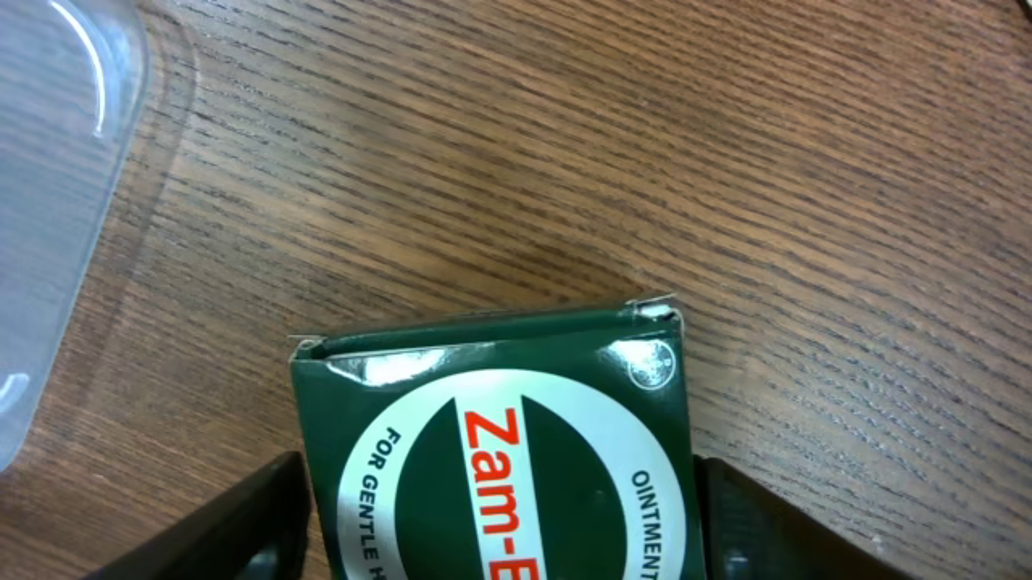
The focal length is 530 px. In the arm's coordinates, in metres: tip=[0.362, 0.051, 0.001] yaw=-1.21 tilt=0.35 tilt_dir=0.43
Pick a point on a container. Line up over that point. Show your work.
Container: at (73, 41)
Where the gripper would land: (510, 479)
Error right in the picture ≈ -0.088 m
Error up in the picture ≈ 0.084 m
Picture right, in the arm's axes = (cos(yaw), sin(yaw)) = (cos(-1.21), sin(-1.21)) = (0.353, -0.936)
Picture up, in the arm's axes = (-sin(yaw), cos(yaw)) = (0.936, 0.353)
Move = error right * picture right + error up * picture up = -0.088 * (0.353, -0.936) + 0.084 * (0.936, 0.353) = (0.048, 0.112) m
New position = tip + move = (0.362, 0.051) + (0.048, 0.112) = (0.410, 0.163) m
Distance to move = sqrt(0.048^2 + 0.112^2) = 0.122 m
Lined up already (within 0.02 m)? 0.122 >= 0.02, so no
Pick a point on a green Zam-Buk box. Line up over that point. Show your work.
Green Zam-Buk box: at (495, 424)
Where the gripper would land: (510, 479)
Error right in the picture ≈ -0.001 m
Error up in the picture ≈ 0.017 m
Picture right, in the arm's axes = (cos(yaw), sin(yaw)) = (cos(-1.21), sin(-1.21)) = (0.353, -0.936)
Picture up, in the arm's axes = (-sin(yaw), cos(yaw)) = (0.936, 0.353)
Move = error right * picture right + error up * picture up = -0.001 * (0.353, -0.936) + 0.017 * (0.936, 0.353) = (0.016, 0.007) m
New position = tip + move = (0.362, 0.051) + (0.016, 0.007) = (0.378, 0.058) m
Distance to move = sqrt(0.016^2 + 0.007^2) = 0.017 m
Lined up already (within 0.02 m)? 0.017 < 0.02, so yes
